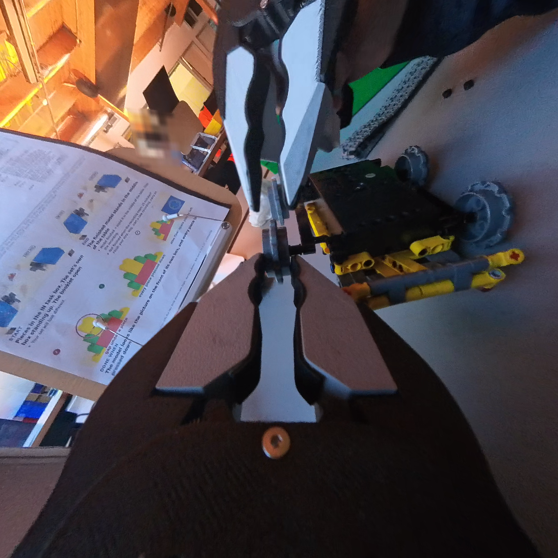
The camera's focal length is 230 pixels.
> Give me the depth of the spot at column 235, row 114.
Approximately 15.3 cm.
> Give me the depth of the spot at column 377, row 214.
Approximately 14.1 cm.
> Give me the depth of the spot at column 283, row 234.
Approximately 13.5 cm.
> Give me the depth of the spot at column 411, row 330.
Approximately 15.8 cm.
